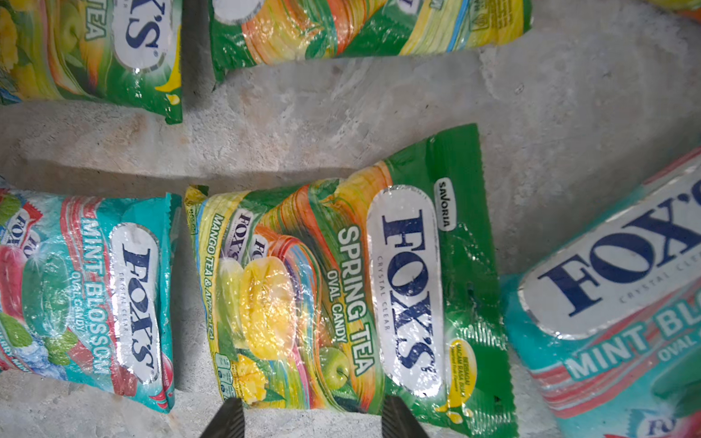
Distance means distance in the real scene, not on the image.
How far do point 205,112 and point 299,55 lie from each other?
0.072 m

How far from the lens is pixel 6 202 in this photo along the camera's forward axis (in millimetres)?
162

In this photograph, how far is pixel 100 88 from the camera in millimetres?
160

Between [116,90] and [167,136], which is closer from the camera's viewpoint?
[116,90]

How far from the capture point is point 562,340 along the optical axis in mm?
141

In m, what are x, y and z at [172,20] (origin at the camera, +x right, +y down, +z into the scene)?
(-0.093, -0.096, 0.154)

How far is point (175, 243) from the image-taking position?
0.173 metres

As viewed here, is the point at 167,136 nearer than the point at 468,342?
No

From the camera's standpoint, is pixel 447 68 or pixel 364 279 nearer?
pixel 364 279

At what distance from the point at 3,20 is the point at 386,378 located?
288mm

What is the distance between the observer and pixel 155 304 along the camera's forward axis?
167 mm

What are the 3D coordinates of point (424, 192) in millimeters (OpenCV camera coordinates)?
(34, -11, 151)

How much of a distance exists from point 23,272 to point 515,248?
28.8 centimetres

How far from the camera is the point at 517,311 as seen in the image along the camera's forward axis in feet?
0.475

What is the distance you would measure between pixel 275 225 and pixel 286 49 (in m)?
0.083

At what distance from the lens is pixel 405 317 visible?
0.507ft

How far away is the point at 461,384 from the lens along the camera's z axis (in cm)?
14.9

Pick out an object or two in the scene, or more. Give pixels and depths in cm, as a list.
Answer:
- green-yellow packet [343, 307]: 14.8 cm
